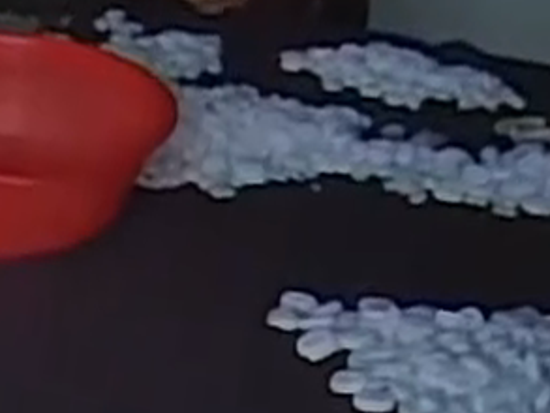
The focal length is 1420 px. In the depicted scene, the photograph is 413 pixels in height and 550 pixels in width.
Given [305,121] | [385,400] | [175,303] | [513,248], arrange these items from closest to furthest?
[385,400]
[175,303]
[513,248]
[305,121]

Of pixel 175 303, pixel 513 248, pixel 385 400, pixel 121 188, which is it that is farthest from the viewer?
pixel 513 248

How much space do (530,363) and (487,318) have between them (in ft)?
0.15

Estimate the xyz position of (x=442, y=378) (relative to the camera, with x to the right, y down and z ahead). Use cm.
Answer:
(9.1, 9.4, 78.6)

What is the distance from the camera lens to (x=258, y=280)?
0.90 m

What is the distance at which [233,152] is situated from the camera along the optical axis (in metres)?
1.09

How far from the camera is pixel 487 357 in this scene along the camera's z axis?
0.80 meters

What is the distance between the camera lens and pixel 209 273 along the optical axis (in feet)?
2.98

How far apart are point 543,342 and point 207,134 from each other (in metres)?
0.35

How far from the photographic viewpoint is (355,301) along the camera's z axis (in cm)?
87.9

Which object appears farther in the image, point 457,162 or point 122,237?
point 457,162

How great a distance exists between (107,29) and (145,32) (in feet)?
0.19

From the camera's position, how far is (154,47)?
4.550 feet

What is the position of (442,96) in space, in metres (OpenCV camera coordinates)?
(0.148, -0.098, 1.284)

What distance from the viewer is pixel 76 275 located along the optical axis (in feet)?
2.84

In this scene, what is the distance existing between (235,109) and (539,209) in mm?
251

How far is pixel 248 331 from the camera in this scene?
845mm

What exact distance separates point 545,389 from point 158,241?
0.28 m

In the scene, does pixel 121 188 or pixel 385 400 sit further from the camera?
pixel 121 188

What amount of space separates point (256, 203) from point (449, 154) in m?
0.17

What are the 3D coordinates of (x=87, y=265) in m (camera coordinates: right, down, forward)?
(-0.117, 0.037, 0.881)

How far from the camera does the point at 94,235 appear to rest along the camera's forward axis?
91.2cm

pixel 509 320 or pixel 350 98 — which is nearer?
pixel 509 320
